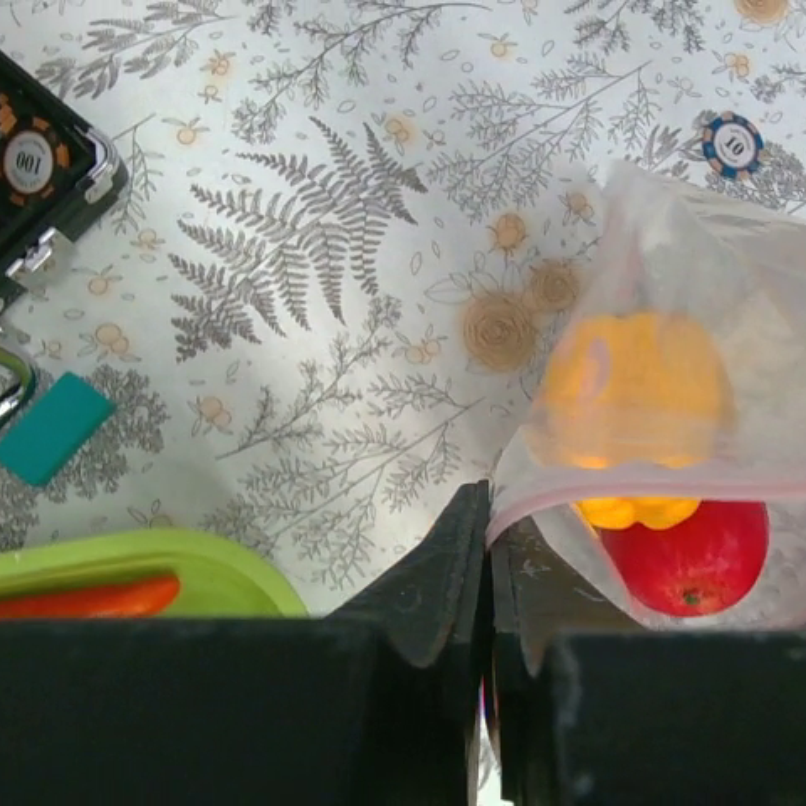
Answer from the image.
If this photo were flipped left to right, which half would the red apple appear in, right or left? left
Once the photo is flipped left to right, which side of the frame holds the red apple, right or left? left
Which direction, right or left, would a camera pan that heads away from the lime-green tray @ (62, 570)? right
